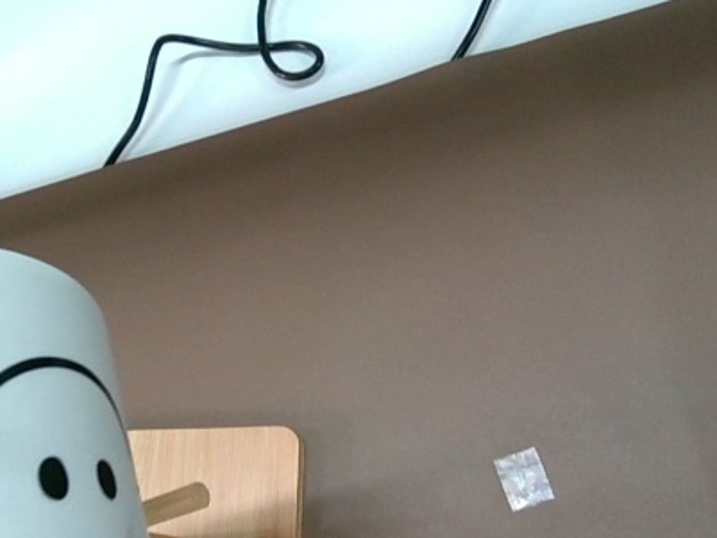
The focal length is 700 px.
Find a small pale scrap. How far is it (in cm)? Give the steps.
Position in the image: (522, 476)
Edge pixels: (516, 455), (533, 505)
Size in pixels = sqrt((533 - 516)^2 + (505 - 455)^2) = 53 px
Physical size: about 2.9 cm
Distance = focal length * physical size / size in pixels = 700 * 2.9 / 53 = 38.3 cm
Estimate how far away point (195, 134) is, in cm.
50.2
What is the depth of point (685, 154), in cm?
41.4
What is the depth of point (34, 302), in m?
0.152
